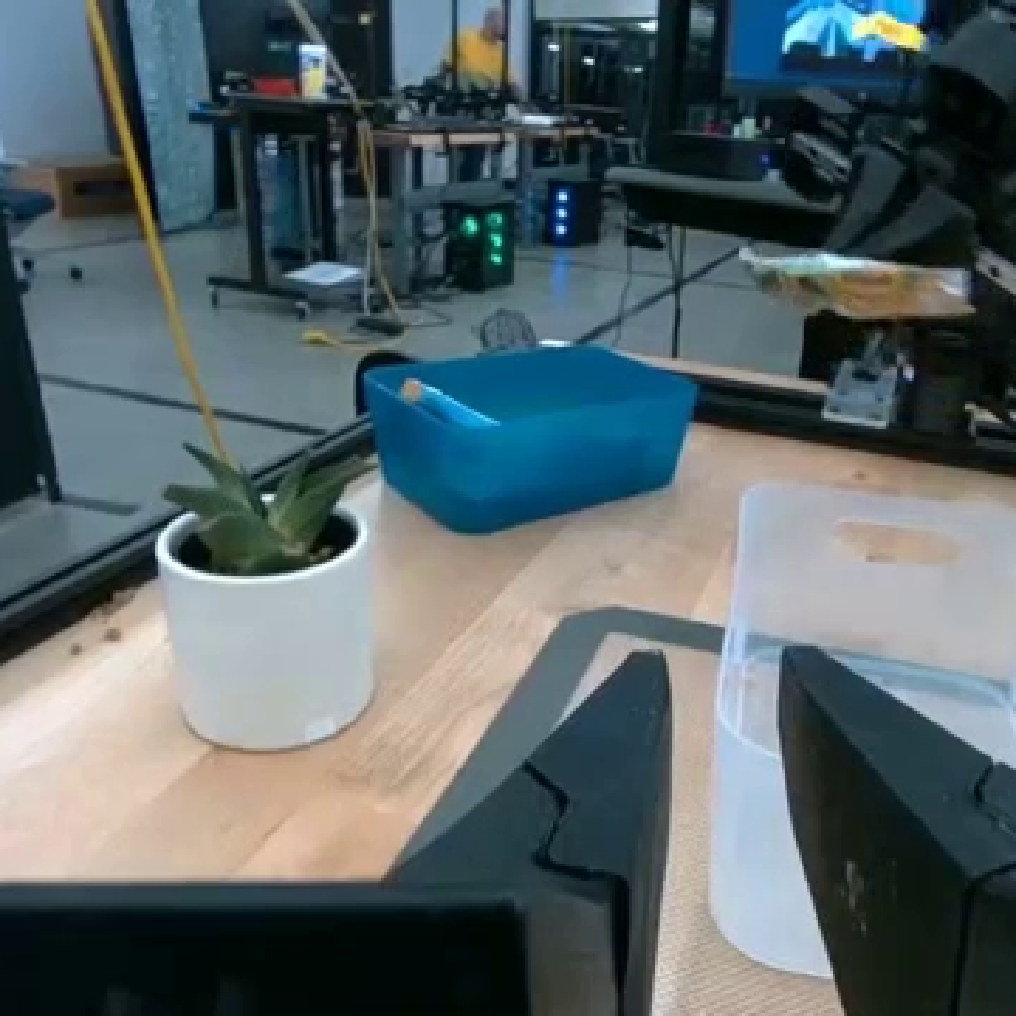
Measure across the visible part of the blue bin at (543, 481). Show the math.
Physical size: about 19.4 cm
Edges: (380, 455), (686, 422)
Size in the image = sqrt((686 - 380)^2 + (455 - 422)^2) = 308 px
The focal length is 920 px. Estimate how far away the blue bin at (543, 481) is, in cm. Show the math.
Distance from the camera = focal length * physical size / size in the image = 920 * 19.4 / 308 = 57.9 cm
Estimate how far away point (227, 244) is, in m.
4.103
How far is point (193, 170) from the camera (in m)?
3.949
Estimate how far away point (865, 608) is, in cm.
43.3
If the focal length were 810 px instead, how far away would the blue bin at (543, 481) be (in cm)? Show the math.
Distance from the camera = focal length * physical size / size in the image = 810 * 19.4 / 308 = 51.0 cm
